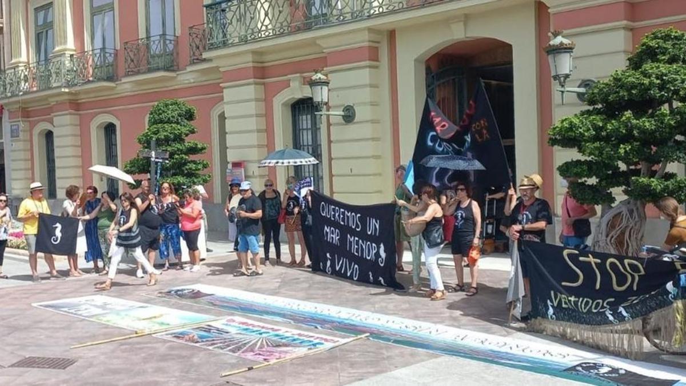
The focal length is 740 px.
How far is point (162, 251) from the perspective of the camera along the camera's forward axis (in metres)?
13.3

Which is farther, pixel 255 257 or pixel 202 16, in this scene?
pixel 202 16

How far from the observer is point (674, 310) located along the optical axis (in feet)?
21.1

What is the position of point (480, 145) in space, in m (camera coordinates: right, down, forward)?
(1.87, -0.65, 10.08)

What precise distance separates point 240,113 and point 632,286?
12.3 meters

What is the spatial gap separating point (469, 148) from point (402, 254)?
290cm

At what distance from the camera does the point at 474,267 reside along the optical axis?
9727 mm

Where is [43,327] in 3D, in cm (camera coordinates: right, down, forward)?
(-357, 161, 883)

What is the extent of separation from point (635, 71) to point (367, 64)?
25.8 ft

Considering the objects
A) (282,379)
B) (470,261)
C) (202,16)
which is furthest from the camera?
(202,16)

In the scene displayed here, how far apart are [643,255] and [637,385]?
149cm

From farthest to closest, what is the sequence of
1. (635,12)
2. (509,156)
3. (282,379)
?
(509,156) → (635,12) → (282,379)

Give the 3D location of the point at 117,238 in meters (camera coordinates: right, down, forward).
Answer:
(-3.46, 0.70, 11.36)

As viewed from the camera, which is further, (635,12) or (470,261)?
(635,12)

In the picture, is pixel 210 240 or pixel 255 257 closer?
pixel 255 257

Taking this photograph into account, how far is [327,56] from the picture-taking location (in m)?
15.8

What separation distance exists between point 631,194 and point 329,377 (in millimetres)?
3691

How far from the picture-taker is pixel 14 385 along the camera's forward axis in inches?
258

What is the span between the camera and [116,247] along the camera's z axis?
11.4 m

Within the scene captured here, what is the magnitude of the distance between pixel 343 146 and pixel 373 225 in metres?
5.00

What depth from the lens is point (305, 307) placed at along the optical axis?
9555mm

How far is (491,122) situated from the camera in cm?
977

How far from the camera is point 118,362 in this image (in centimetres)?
718
